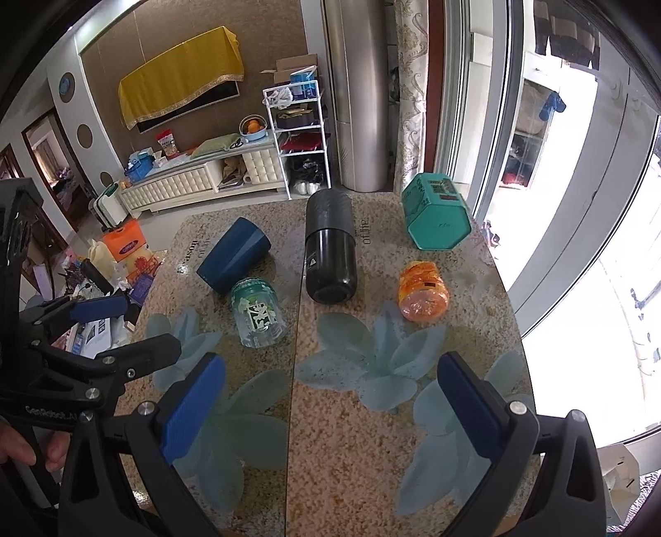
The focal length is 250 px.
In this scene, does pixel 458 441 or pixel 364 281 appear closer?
pixel 458 441

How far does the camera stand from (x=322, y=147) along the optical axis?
150.0 centimetres

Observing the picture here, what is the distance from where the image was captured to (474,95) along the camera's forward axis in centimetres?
101.9

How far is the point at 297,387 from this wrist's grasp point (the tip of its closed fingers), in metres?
0.20

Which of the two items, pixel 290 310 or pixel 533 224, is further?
pixel 533 224

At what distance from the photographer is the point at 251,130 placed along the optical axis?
5.018 feet

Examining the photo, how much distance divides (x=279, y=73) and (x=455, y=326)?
5.460ft

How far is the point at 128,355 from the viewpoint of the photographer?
0.302ft

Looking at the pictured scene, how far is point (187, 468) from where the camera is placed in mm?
230

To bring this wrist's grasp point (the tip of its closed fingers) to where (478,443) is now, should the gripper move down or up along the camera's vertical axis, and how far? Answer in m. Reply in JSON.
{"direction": "down", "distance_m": 0.022}

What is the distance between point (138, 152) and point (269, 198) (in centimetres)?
153.7

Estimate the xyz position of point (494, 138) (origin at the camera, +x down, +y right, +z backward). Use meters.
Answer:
(-0.554, 0.629, -0.721)

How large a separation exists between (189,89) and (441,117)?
1823 millimetres

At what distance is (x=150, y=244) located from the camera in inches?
68.74

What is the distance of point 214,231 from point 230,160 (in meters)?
1.71

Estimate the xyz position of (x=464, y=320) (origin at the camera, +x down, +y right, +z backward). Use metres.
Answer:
(0.057, 0.189, -0.326)

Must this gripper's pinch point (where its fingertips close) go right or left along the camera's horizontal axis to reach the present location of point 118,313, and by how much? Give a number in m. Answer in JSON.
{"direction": "left", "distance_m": 0.194}

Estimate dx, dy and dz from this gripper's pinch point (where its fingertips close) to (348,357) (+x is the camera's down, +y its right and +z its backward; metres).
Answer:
(0.062, 0.019, -0.186)

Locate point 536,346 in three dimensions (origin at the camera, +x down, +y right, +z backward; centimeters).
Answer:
(23.4, 72.5, -66.2)

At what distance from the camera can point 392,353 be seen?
31.2 centimetres

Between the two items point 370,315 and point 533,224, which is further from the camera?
point 533,224

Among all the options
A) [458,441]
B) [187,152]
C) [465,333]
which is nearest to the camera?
[458,441]

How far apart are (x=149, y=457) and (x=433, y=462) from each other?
0.963 feet

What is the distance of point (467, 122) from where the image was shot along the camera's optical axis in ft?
3.86

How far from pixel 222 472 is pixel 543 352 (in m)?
1.00

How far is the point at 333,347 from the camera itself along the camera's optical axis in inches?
12.86

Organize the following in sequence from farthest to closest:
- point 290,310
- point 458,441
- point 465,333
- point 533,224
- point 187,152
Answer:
1. point 187,152
2. point 533,224
3. point 290,310
4. point 465,333
5. point 458,441
